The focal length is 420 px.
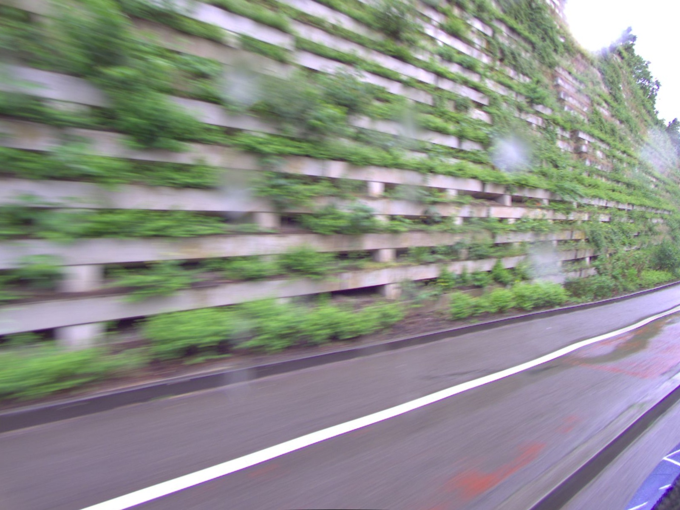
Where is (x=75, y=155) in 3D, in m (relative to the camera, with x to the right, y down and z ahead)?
(-2.70, -0.98, 4.29)

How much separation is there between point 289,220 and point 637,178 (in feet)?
73.3

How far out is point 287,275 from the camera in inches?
235

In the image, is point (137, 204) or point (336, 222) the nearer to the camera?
point (137, 204)

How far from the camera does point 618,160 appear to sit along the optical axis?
66.4 feet

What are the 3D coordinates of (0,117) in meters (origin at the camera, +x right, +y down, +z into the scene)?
(-3.37, -1.31, 4.15)

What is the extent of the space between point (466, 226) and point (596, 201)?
9.51 m

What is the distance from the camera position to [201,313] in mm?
5472

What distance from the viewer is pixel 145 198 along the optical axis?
196 inches

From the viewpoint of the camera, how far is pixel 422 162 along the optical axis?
853 cm

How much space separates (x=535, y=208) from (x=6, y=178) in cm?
1138

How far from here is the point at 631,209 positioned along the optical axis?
61.8 feet

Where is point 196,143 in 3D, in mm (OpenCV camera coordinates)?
(-1867, -1396, 5464)

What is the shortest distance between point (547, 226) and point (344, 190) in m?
7.31

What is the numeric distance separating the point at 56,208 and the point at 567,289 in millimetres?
10164

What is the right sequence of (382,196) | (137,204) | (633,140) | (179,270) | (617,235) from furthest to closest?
(633,140) > (617,235) > (382,196) > (179,270) > (137,204)

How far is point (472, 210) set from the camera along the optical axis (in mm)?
9482

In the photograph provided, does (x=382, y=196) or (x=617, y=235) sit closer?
(x=382, y=196)

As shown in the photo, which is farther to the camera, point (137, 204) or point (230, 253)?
point (230, 253)

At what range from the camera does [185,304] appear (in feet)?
16.5

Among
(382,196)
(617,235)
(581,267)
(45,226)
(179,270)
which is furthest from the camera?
(617,235)

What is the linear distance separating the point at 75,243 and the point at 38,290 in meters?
0.57

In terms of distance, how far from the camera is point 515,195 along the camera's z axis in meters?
11.5
